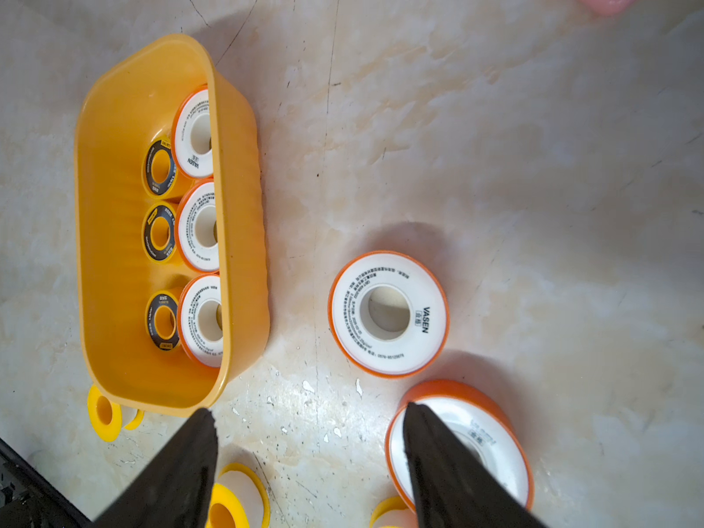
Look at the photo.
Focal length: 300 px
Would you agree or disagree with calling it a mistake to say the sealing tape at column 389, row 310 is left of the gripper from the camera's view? agree
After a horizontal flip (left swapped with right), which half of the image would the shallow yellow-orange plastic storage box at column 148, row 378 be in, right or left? right
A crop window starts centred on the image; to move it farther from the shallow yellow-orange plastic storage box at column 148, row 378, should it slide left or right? right
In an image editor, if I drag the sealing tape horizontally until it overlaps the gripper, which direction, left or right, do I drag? left
